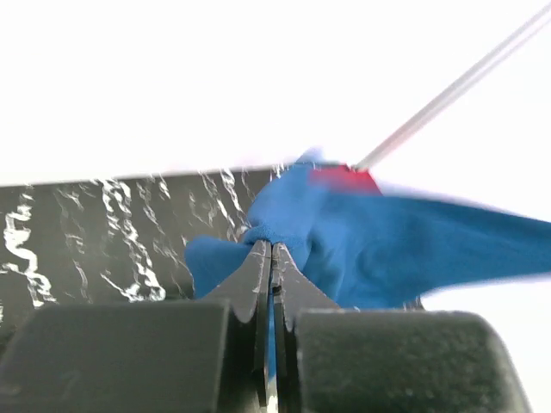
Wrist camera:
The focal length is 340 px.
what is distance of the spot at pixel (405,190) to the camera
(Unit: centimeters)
84.7
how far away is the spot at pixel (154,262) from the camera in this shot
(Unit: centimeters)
51.4
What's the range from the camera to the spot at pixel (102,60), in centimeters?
34.2
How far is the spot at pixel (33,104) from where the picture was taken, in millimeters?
358
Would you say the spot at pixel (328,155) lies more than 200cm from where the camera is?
no
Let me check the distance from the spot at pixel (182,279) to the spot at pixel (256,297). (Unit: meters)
0.467
